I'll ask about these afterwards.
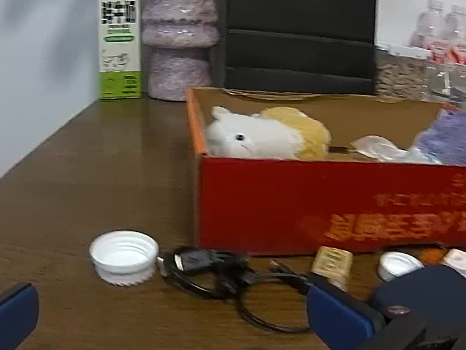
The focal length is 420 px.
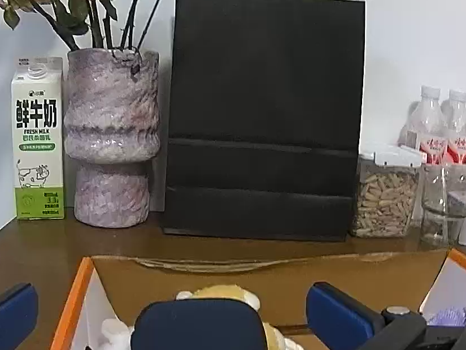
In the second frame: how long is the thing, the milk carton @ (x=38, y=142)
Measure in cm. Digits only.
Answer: 23
